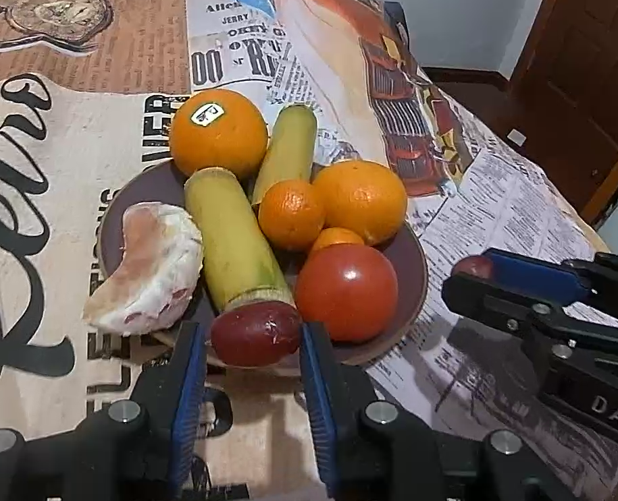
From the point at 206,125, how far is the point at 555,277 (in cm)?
21.5

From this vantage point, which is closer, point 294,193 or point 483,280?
point 483,280

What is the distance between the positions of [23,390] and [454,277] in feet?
0.671

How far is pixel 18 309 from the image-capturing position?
182 mm

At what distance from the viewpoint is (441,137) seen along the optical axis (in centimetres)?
38.8

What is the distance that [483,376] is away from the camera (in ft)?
0.763

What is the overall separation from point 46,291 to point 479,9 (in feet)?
6.741

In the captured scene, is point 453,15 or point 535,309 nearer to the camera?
point 535,309

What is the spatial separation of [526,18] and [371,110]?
1.999 metres

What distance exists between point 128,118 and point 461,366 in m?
0.315

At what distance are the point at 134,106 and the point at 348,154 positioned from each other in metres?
0.190

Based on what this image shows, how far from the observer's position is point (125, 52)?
0.358 metres

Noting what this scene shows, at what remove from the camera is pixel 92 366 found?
17.8 cm

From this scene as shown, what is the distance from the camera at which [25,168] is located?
0.791 feet

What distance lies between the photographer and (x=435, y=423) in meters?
0.206

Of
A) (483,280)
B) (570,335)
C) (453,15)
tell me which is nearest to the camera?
(570,335)

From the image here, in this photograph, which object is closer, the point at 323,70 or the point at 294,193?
the point at 294,193

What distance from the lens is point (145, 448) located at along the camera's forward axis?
6.8 cm

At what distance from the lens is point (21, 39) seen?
0.984ft

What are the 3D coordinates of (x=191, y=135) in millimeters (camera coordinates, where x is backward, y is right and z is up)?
(-246, -73, 72)

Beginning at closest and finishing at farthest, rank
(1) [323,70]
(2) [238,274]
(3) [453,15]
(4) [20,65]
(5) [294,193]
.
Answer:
(2) [238,274] < (5) [294,193] < (4) [20,65] < (1) [323,70] < (3) [453,15]

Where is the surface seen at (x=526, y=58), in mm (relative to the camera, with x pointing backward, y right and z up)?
(-1791, 1171, 967)

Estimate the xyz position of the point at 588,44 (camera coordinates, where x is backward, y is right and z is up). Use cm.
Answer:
(-144.4, 135.3, 91.6)
